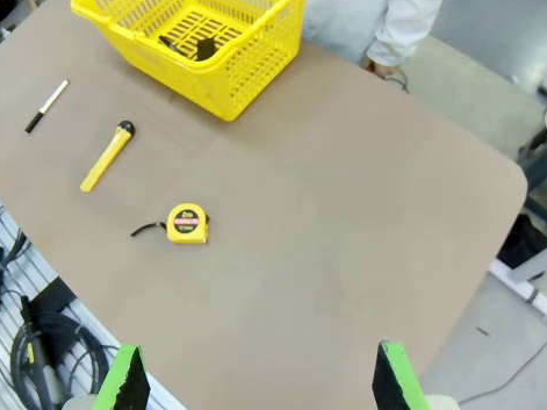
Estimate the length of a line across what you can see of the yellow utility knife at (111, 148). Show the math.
True size ≈ 14.0 cm
Edge pixels: (81, 188), (131, 123)
Size in the image = sqrt((131 - 81)^2 + (188 - 123)^2) = 82 px
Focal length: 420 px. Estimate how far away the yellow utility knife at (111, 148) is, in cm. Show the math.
Distance = focal length * true size / size in the image = 420 * 14.0 / 82 = 71.7 cm
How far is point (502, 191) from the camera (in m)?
0.576
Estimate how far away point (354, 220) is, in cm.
59.7
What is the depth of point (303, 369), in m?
0.537
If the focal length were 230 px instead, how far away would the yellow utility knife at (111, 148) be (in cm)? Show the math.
Distance = focal length * true size / size in the image = 230 * 14.0 / 82 = 39.3 cm
